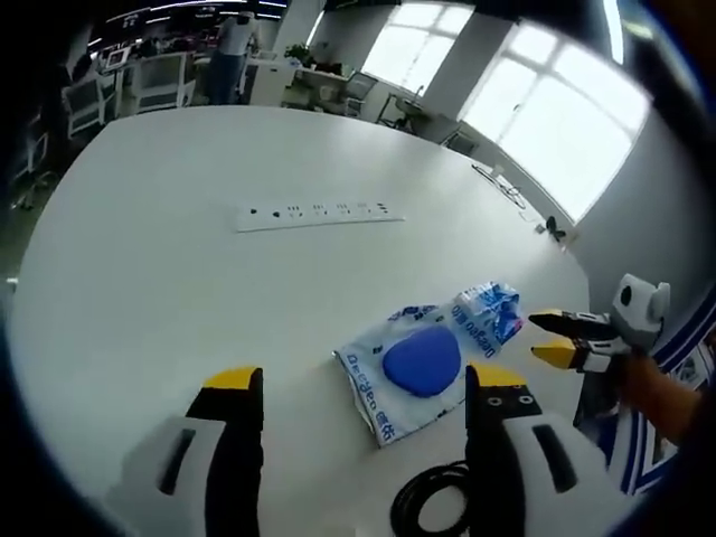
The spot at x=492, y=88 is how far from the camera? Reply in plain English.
The spot at x=492, y=88 appears at a camera distance of 174.8cm.
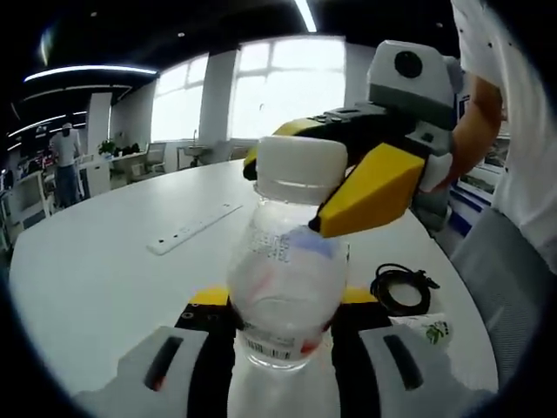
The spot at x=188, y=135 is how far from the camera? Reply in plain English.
The spot at x=188, y=135 appears at a camera distance of 298.4cm.
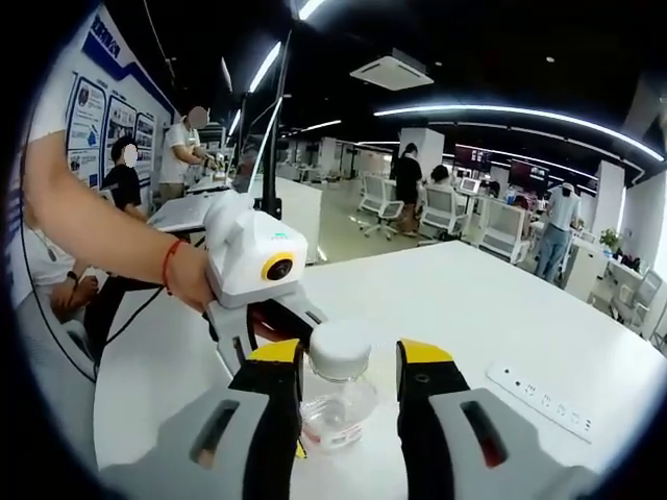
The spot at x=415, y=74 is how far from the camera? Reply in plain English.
The spot at x=415, y=74 appears at a camera distance of 228.3cm.
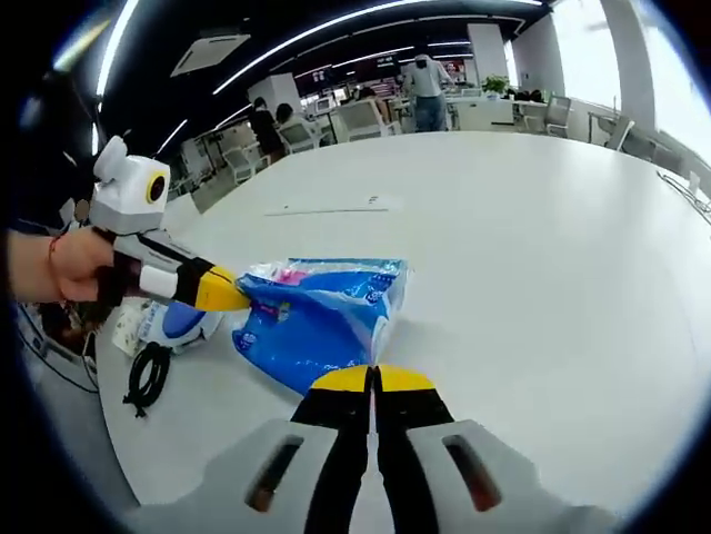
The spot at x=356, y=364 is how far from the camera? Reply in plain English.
The spot at x=356, y=364 appears at a camera distance of 12.6cm.
